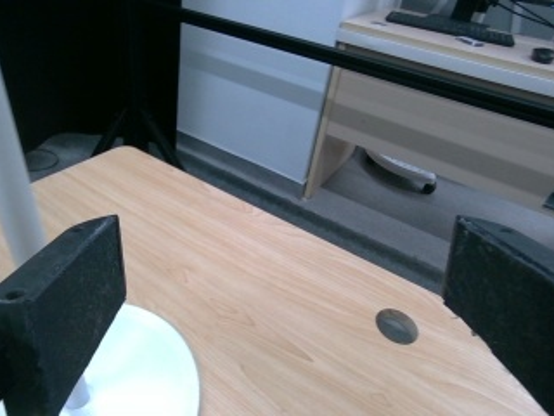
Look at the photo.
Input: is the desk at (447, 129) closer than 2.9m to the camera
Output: Yes.
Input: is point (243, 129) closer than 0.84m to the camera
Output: No.
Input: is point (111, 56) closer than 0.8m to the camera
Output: No.
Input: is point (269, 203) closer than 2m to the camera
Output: Yes.
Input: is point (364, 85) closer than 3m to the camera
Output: Yes.
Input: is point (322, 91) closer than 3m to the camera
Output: Yes.
